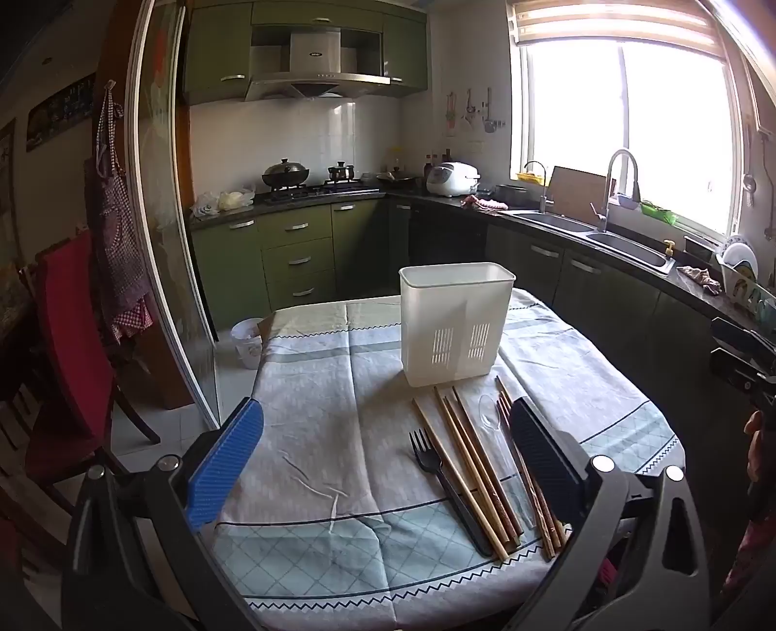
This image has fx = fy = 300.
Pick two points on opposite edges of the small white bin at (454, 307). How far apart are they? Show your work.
Real size ≈ 16.4 cm
Edge pixels: (456, 264), (459, 378)
Size in the image = sqrt((459 - 456)^2 + (378 - 264)^2) = 114 px
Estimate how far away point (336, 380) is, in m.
0.43
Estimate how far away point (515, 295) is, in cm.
67.9
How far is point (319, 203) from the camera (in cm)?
171.8
